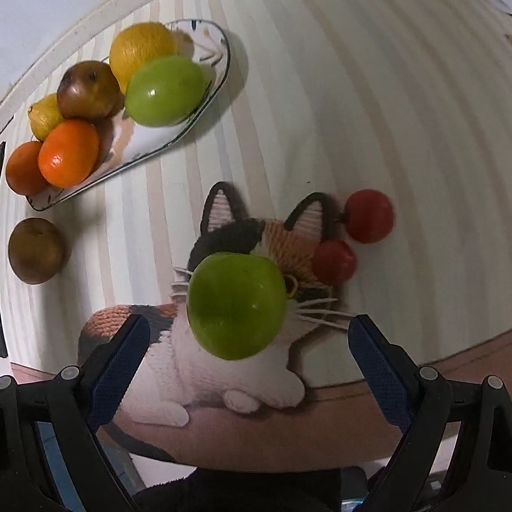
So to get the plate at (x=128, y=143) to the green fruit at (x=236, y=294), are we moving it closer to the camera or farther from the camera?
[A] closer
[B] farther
A

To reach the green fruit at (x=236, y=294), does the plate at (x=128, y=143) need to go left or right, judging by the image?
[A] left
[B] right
B

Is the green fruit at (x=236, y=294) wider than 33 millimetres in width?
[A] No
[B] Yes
B

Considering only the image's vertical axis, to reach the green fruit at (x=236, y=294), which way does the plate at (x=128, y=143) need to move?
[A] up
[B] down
B

